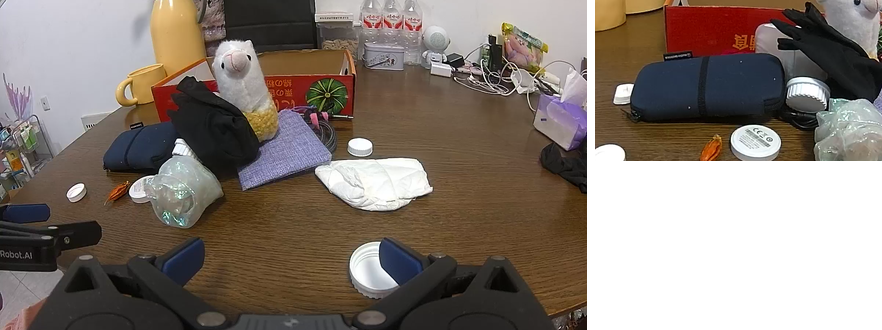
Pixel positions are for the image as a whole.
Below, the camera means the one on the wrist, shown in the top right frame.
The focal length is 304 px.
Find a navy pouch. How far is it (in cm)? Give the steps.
Position in the image: (707, 87)
Endpoints: (632, 88), (786, 88)
Size in the image = 786 - 632 = 154 px
Real size: about 14.0 cm
Distance from the camera = focal length * real size / size in the image = 304 * 14.0 / 154 = 27.6 cm
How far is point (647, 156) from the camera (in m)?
0.234
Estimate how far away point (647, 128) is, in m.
0.262
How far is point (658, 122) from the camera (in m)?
0.269
